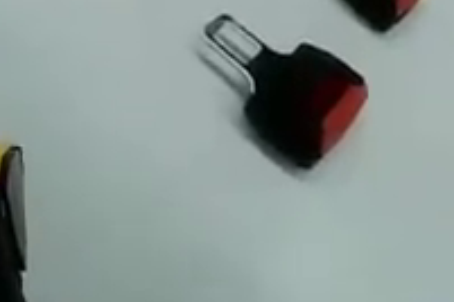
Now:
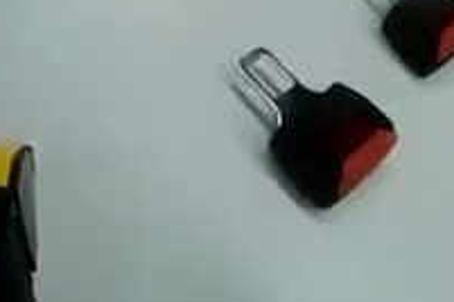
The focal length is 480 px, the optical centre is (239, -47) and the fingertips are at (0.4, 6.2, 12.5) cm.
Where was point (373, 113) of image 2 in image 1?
[344, 71]
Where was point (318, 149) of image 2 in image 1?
[293, 110]
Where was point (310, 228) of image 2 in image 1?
[293, 188]
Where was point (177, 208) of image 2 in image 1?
[161, 183]
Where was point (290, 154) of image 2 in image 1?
[266, 117]
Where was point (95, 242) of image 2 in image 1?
[81, 225]
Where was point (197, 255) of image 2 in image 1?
[187, 228]
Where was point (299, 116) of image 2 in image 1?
[270, 79]
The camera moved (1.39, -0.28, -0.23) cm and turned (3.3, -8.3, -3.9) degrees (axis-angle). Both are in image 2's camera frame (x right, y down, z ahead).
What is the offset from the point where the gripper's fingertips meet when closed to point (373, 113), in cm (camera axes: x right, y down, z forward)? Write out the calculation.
Same point in image 1: (344, 71)
Lens distortion: too large to triangulate
Depth ~ 21.8 cm
Right of the camera ~ 6.6 cm
Down from the camera ~ 7.8 cm
Offset = (right, down, depth) - fingertips = (6.6, 7.8, 21.8) - (0.4, 6.2, 12.5) = (6.2, 1.6, 9.3) cm
Between the fingers? no
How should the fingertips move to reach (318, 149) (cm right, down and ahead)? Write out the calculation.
Same point in image 1: (293, 110)
Lens distortion: too large to triangulate
Depth ~ 20.5 cm
Right of the camera ~ 3.6 cm
Down from the camera ~ 9.0 cm
Offset = (right, down, depth) - fingertips = (3.6, 9.0, 20.5) - (0.4, 6.2, 12.5) = (3.2, 2.8, 8.0) cm
Between the fingers? no
